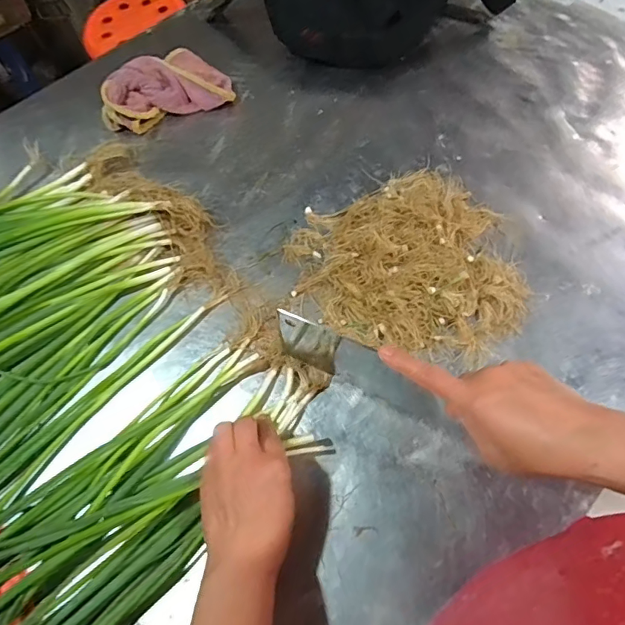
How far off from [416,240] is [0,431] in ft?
1.359

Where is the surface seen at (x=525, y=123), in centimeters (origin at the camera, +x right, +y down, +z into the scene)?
(25.5, -22.6, 54.1)

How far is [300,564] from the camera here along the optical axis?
1.351 feet

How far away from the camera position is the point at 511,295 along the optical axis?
45.7 cm

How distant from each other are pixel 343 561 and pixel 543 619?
207mm

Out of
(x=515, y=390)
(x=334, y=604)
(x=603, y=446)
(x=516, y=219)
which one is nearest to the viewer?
(x=603, y=446)

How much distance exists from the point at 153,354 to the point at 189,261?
9.7 centimetres

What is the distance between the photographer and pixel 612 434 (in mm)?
283

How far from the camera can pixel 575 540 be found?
25.6 centimetres

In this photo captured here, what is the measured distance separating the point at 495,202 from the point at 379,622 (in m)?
0.402

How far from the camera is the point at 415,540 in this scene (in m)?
0.395

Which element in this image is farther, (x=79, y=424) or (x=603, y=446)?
(x=79, y=424)

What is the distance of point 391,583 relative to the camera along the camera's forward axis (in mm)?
385

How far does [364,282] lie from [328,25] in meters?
0.334

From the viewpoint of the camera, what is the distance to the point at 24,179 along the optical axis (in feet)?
1.754

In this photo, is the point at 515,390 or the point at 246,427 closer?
the point at 515,390

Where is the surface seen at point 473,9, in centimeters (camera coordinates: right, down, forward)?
(21.7, -41.0, 60.4)

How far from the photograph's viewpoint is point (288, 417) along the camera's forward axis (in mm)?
433

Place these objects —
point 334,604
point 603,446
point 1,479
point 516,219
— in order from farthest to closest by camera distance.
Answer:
point 516,219 > point 1,479 > point 334,604 > point 603,446

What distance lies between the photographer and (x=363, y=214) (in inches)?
19.31

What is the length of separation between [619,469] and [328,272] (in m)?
0.283

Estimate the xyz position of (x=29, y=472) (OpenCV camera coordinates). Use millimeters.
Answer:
(-237, 133, 440)
